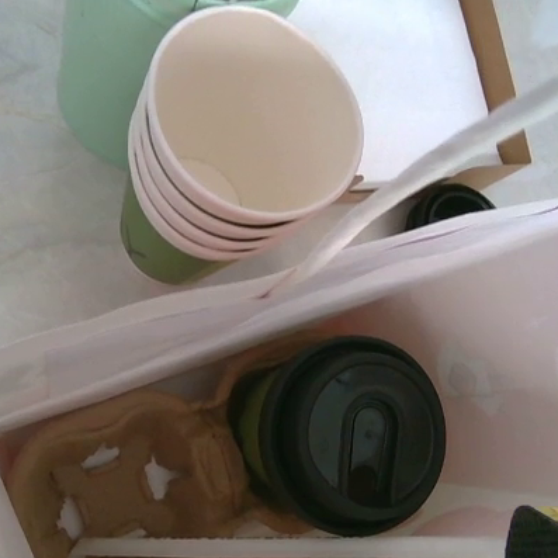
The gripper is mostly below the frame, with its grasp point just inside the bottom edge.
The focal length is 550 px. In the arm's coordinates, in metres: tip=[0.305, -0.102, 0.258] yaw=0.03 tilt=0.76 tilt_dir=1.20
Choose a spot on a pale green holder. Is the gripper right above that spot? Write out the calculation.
Pale green holder: at (107, 73)
Spot straight below the gripper: (92, 484)
Error right in the image ~ -0.009 m, after correcting for the viewing angle (in raw pixels, the point is right of the landing spot)
Error up in the image ~ 0.199 m
Image right, in the arm's axes = (cos(yaw), sin(yaw)) = (cos(0.03), sin(0.03)) = (1.000, 0.030)
Image up, in the arm's axes = (-sin(yaw), cos(yaw)) = (-0.030, 1.000)
Move = error right * image right + error up * image up = -0.009 * (1.000, 0.030) + 0.199 * (-0.030, 1.000) = (-0.015, 0.199) m
New position = tip + move = (0.305, -0.102) + (-0.015, 0.199) = (0.290, 0.097) m
Length of the move = sqrt((-0.015)**2 + 0.199**2) = 0.200 m
Lined up (within 0.02 m)? 0.200 >= 0.02, so no
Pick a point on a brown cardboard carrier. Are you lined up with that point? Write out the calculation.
Brown cardboard carrier: at (121, 509)
Spot straight below the gripper: (92, 484)
Error right in the image ~ 0.016 m
Error up in the image ~ -0.012 m
Image right, in the arm's axes = (cos(yaw), sin(yaw)) = (cos(0.03), sin(0.03)) = (1.000, 0.030)
Image up, in the arm's axes = (-sin(yaw), cos(yaw)) = (-0.030, 1.000)
Move = error right * image right + error up * image up = 0.016 * (1.000, 0.030) + (-0.012) * (-0.030, 1.000) = (0.016, -0.012) m
New position = tip + move = (0.305, -0.102) + (0.016, -0.012) = (0.321, -0.114) m
Length of the move = sqrt(0.016**2 + (-0.012)**2) = 0.02000 m
Lined up (within 0.02 m)? 0.02000 >= 0.02, so no
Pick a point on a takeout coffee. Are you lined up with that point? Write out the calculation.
Takeout coffee: at (353, 432)
Spot straight below the gripper: (92, 484)
Error right in the image ~ 0.095 m
Error up in the image ~ 0.023 m
Image right, in the arm's axes = (cos(yaw), sin(yaw)) = (cos(0.03), sin(0.03)) = (1.000, 0.030)
Image up, in the arm's axes = (-sin(yaw), cos(yaw)) = (-0.030, 1.000)
Move = error right * image right + error up * image up = 0.095 * (1.000, 0.030) + 0.023 * (-0.030, 1.000) = (0.094, 0.026) m
New position = tip + move = (0.305, -0.102) + (0.094, 0.026) = (0.399, -0.076) m
Length of the move = sqrt(0.094**2 + 0.026**2) = 0.098 m
Lined up (within 0.02 m)? 0.098 >= 0.02, so no
